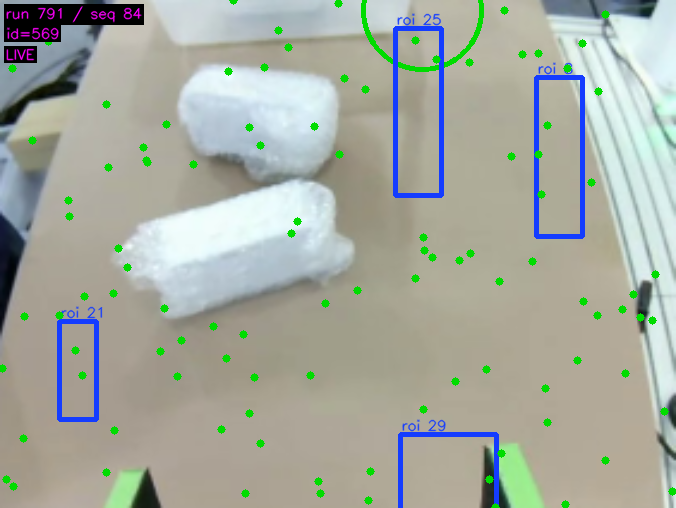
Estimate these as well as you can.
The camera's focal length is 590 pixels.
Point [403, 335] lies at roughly 49 centimetres from the camera.
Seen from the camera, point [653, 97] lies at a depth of 80 centimetres.
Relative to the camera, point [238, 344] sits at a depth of 50 centimetres.
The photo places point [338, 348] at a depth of 49 centimetres.
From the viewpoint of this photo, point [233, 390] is 47 centimetres away.
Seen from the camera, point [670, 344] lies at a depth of 61 centimetres.
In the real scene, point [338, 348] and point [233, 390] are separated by 9 centimetres, point to point.
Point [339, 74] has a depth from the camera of 66 centimetres.
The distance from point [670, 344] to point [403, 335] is 36 centimetres.
